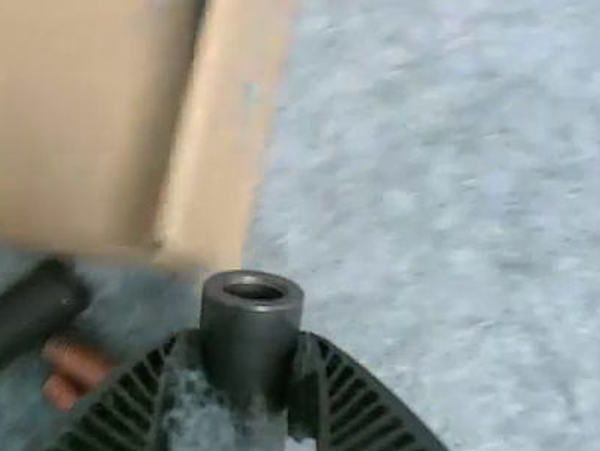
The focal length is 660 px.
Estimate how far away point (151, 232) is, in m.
0.20
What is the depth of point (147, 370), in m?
0.11
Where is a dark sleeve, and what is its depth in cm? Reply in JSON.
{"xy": [251, 314], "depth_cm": 11.0}
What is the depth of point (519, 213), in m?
0.18
